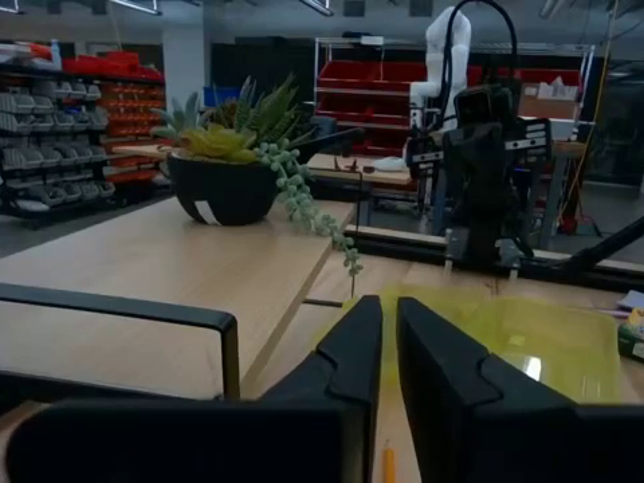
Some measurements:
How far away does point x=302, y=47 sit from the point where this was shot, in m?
5.08 m.

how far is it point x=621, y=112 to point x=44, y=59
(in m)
The distance is about 5.99 m.

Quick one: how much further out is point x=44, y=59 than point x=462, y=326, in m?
3.66 m more distance.

